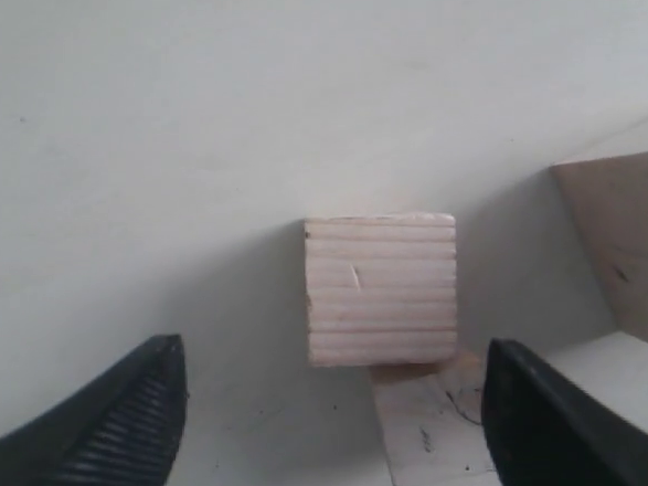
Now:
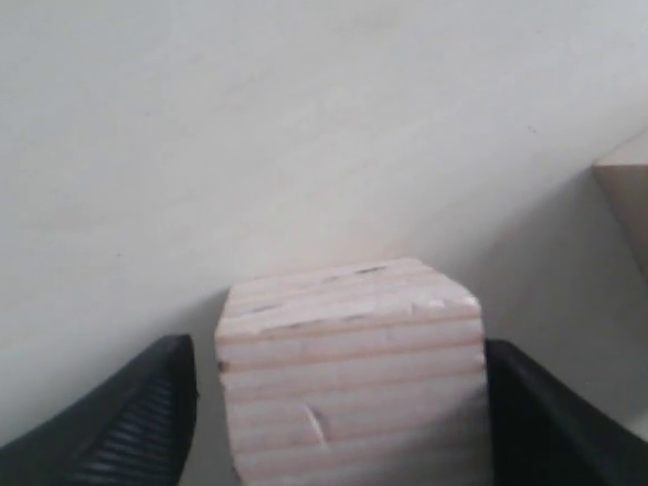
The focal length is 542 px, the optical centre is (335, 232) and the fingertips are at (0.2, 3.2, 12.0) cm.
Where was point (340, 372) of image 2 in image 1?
[372, 248]
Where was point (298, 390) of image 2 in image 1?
[348, 255]
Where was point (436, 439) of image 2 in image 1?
[424, 295]
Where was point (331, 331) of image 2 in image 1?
[369, 224]
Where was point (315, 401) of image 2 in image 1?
[356, 263]
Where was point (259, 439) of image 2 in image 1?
[323, 280]
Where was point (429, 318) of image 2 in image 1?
[425, 224]
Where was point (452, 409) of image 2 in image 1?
[435, 279]
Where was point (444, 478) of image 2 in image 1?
[428, 319]
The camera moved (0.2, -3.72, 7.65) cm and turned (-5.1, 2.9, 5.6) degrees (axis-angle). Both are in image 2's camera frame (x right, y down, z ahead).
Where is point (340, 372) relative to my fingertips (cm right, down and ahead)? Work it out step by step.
Same point in image 1: (372, 248)
Lens distortion: small
Without the rotation = (372, 248) rotated by (5.1, -2.9, -5.6) degrees = (344, 197)
Shift in y = 197 - 372 = -175 px
Pixels from centre = 197 - 232 = -35 px
Depth = (focal length * move down - pixels from centre * move ahead) / shift = (542 * (-3.72) - (-35) * 7.65) / (-175) = (-2016.24 - (-267.75)) / (-175) = -1748.49 / (-175) = 10.0 cm
Right of the camera = (x - centre x) * depth / focal length = (340 - 335) * 10.0 / 542 = 0.1 cm
Down from the camera = (y - centre y) * depth / focal length = (372 - 232) * 10.0 / 542 = 2.6 cm
From the fingertips = (right, down, depth) - fingertips = (0.1, 2.6, 10.0) - (0.2, 3.2, 12.0) = (-0.1, -0.6, -2.0) cm
Would the fingertips close on that exact spot? maybe
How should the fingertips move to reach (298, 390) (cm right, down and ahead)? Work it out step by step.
Same point in image 1: (348, 255)
Lens distortion: small
Without the rotation = (348, 255) rotated by (5.1, -2.9, -5.6) degrees = (320, 207)
Shift in y = 207 - 390 = -183 px
Pixels from centre = 207 - 232 = -25 px
Depth = (focal length * move down - pixels from centre * move ahead) / shift = (542 * (-3.72) - (-25) * 7.65) / (-183) = (-2016.24 - (-191.25)) / (-183) = -1824.99 / (-183) = 10.0 cm
Right of the camera = (x - centre x) * depth / focal length = (298 - 335) * 10.0 / 542 = -0.7 cm
Down from the camera = (y - centre y) * depth / focal length = (390 - 232) * 10.0 / 542 = 2.9 cm
From the fingertips = (right, down, depth) - fingertips = (-0.7, 2.9, 10.0) - (0.2, 3.2, 12.0) = (-0.9, -0.3, -2.0) cm
Would the fingertips close on that exact spot? yes
